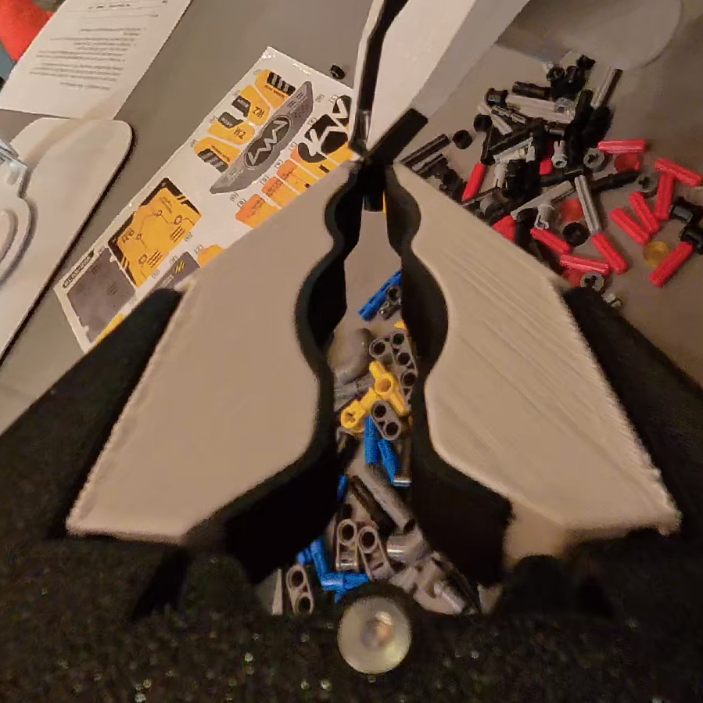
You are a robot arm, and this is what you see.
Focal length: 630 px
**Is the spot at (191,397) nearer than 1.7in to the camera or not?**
no

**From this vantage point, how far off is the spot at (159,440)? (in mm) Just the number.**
77

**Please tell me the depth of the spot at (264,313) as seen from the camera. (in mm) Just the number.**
92

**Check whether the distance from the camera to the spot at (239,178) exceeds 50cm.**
no

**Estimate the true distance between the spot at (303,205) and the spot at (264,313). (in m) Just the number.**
0.031

